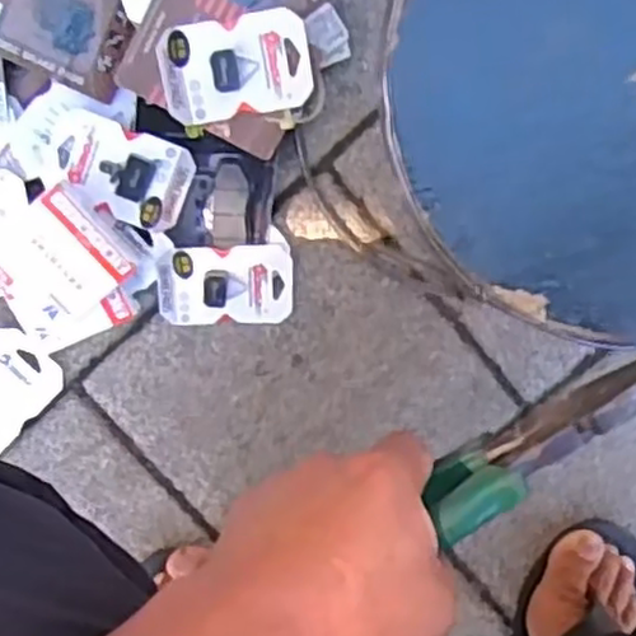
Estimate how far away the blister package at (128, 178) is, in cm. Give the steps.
Opposite edges: (46, 147), (186, 199)
Real span ≈ 10.4 cm
Span in pixels = sqrt((186 - 46)^2 + (199 - 147)^2) = 149 px
Focal length ≈ 880 px
Distance from the camera = focal length * real span / span in pixels = 880 * 10.4 / 149 = 61.4 cm
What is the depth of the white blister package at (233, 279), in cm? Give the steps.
Opposite edges: (157, 286), (293, 283)
Real span ≈ 10.1 cm
Span in pixels = sqrt((293 - 157)^2 + (286 - 283)^2) = 136 px
Distance from the camera = focal length * real span / span in pixels = 880 * 10.1 / 136 = 65.4 cm
